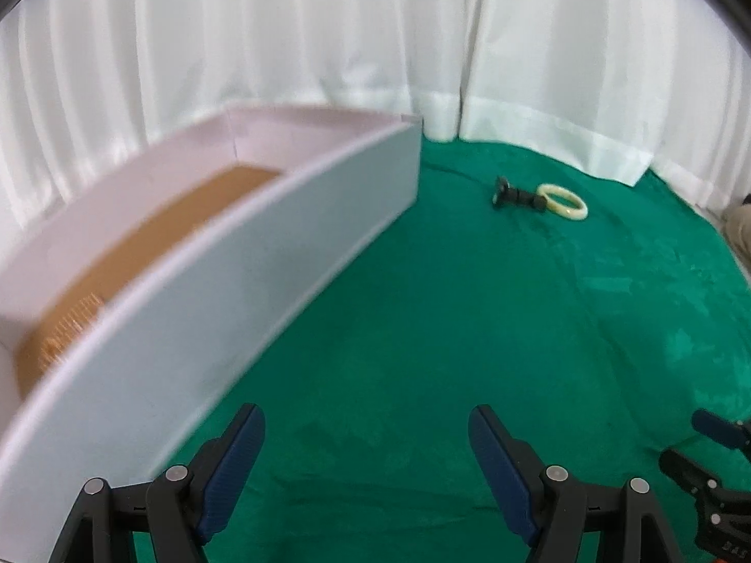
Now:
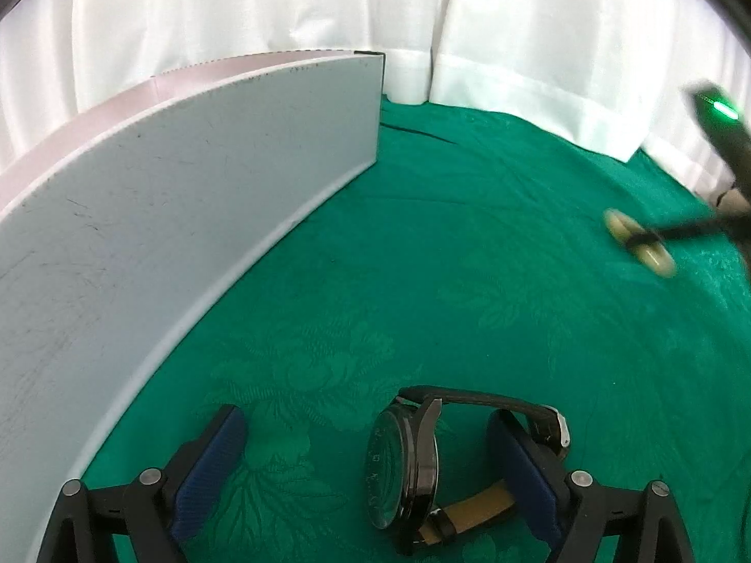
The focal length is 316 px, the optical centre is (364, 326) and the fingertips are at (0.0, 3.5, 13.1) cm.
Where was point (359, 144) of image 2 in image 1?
[403, 188]
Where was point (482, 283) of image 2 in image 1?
[487, 305]
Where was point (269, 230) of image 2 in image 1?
[330, 265]
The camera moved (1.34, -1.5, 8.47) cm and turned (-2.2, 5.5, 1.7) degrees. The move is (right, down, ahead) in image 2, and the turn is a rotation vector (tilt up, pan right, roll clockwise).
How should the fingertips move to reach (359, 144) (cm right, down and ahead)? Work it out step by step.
In image 1: (403, 188)
Lens distortion: too large to triangulate
Estimated depth ≈ 20.0 cm
Right of the camera ≈ -0.3 cm
Down from the camera ≈ -13.1 cm
From the fingertips = (right, down, depth) - fingertips = (-0.3, -13.1, 20.0) - (0.0, 3.5, 13.1) = (-0.3, -16.6, 6.9) cm
Between the fingers? no
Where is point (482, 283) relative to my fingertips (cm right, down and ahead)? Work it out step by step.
In image 1: (487, 305)
Lens distortion: too large to triangulate
Estimated depth ≈ 15.3 cm
Right of the camera ≈ 6.1 cm
Down from the camera ≈ -2.2 cm
From the fingertips = (right, down, depth) - fingertips = (6.1, -2.2, 15.3) - (0.0, 3.5, 13.1) = (6.1, -5.7, 2.2) cm
Between the fingers? no
